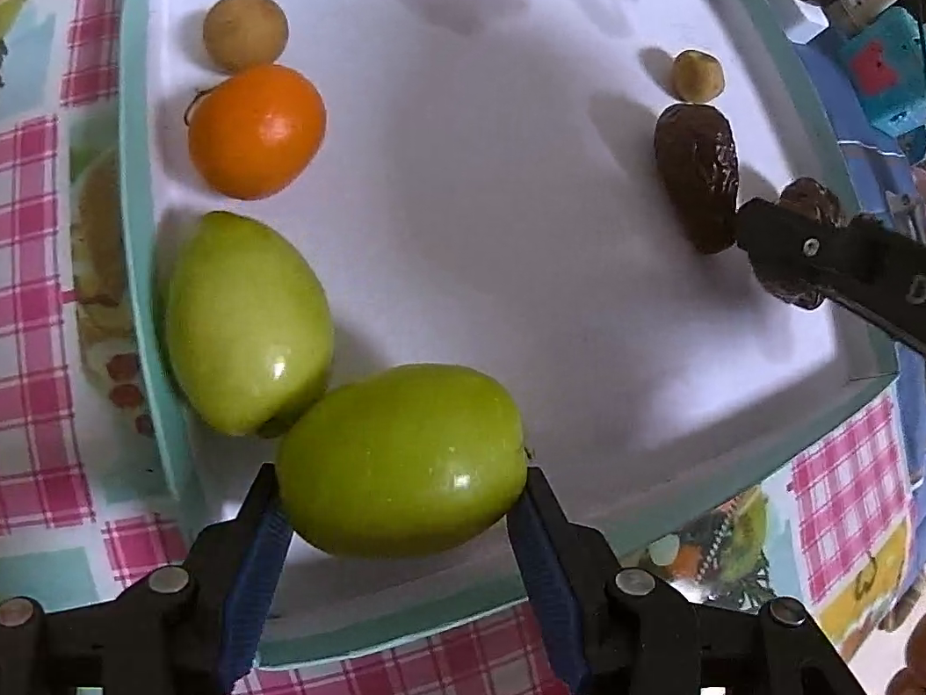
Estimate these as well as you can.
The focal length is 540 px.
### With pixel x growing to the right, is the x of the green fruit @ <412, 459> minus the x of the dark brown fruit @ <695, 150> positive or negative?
negative

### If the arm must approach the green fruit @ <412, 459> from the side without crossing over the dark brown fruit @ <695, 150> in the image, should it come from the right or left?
left

